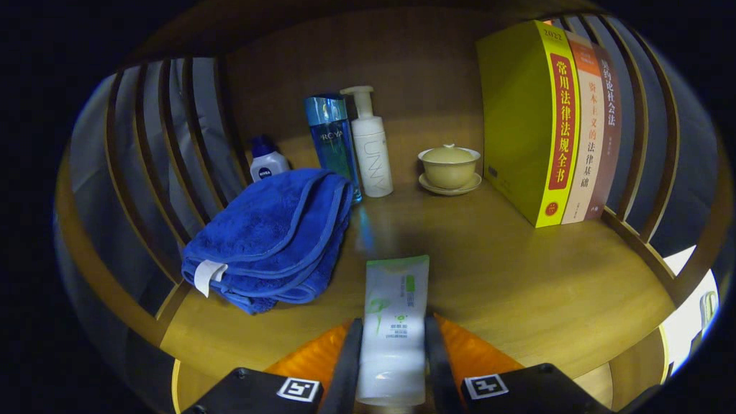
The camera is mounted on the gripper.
In terms of distance to the camera, between the plain wooden panel located at (417,61) and the spot at pixel (581,307) the larger belongs to the plain wooden panel located at (417,61).
Measured point to point, the plain wooden panel located at (417,61) and the spot at pixel (593,256) are 0.36 metres apart.
As for the spot at pixel (373,194) and the spot at pixel (309,355), the farther away is the spot at pixel (373,194).
Out of the spot at pixel (593,256) and the spot at pixel (468,201), closest to the camera is the spot at pixel (593,256).
